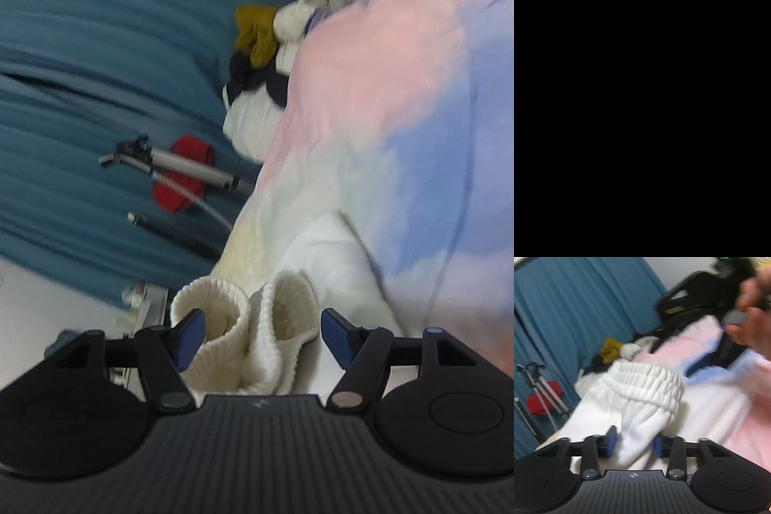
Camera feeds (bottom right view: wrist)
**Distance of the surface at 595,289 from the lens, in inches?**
42.6 inches

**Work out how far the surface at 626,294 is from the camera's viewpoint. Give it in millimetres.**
1191 millimetres

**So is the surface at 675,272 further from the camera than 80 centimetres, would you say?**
yes

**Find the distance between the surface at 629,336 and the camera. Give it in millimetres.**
1323 millimetres

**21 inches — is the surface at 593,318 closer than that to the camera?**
no

